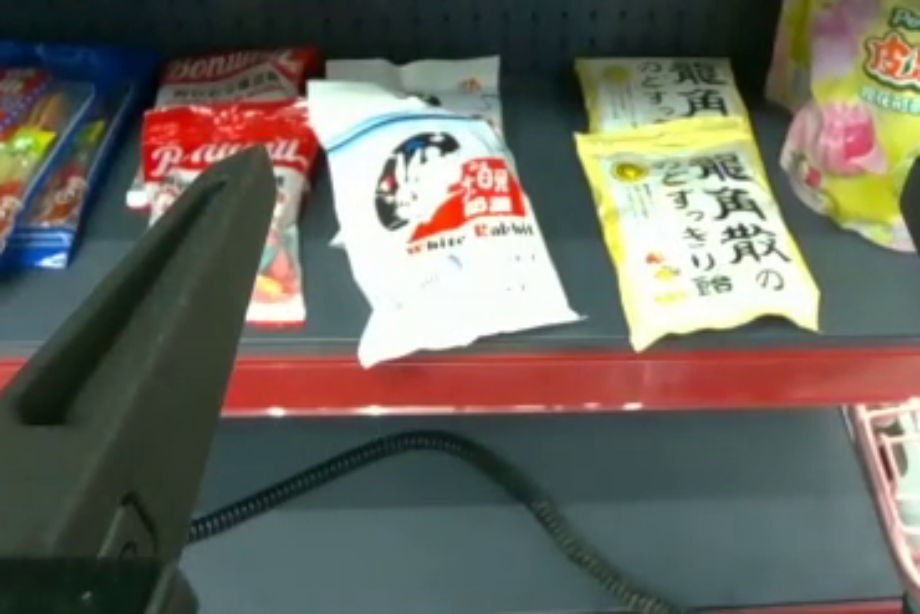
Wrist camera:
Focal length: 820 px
the white bag at [453, 272] real width:
11.1 centimetres
deeper of the white bag at [453, 272] and the red snack bag at [195, 135]:
the red snack bag
